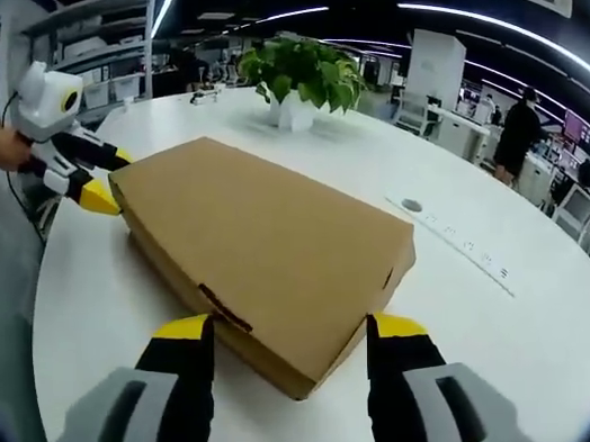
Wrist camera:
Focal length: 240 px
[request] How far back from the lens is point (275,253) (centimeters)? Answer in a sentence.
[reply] The z-distance from the camera to point (275,253) is 14.4 centimeters.
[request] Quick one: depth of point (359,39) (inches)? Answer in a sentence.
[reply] Point (359,39) has a depth from the camera of 181.0 inches.
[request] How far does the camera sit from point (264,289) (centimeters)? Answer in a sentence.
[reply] The distance between the lens and point (264,289) is 12.3 centimeters.
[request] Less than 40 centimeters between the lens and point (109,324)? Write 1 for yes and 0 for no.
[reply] 1
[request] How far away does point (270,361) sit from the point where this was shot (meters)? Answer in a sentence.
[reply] In camera coordinates, point (270,361) has a depth of 0.103 meters.
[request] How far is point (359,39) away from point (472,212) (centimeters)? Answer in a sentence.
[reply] In the real scene, point (359,39) and point (472,212) are separated by 636.1 centimeters, point to point.
